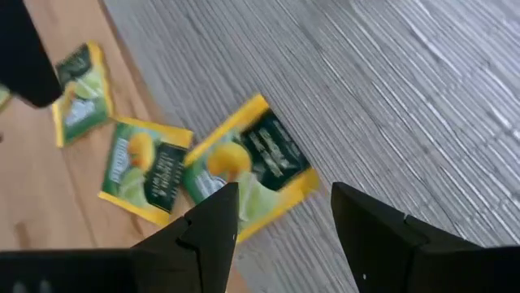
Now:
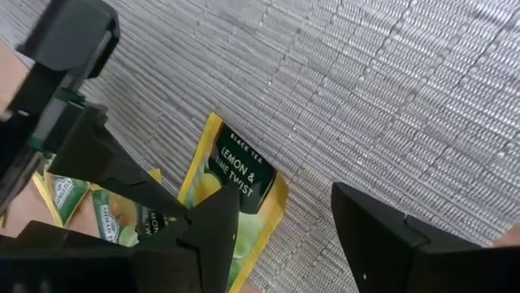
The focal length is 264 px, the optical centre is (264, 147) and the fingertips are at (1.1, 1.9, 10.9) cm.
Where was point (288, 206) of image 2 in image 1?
[310, 195]
